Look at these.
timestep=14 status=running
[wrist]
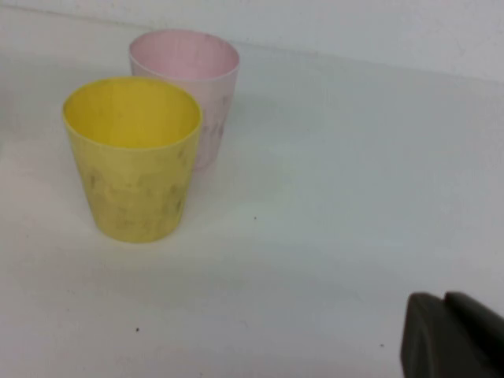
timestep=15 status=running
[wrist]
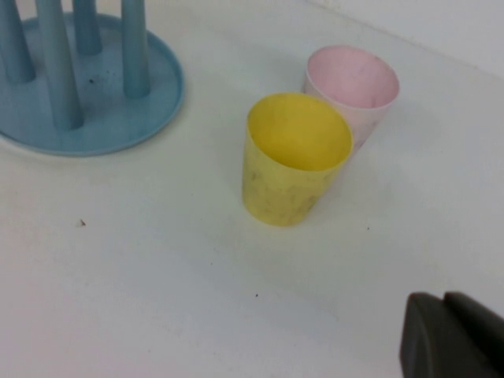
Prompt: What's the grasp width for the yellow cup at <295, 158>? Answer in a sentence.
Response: I'd say 6.9 centimetres.

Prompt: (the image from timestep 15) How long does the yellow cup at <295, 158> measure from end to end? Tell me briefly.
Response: Somewhere around 10.2 centimetres.

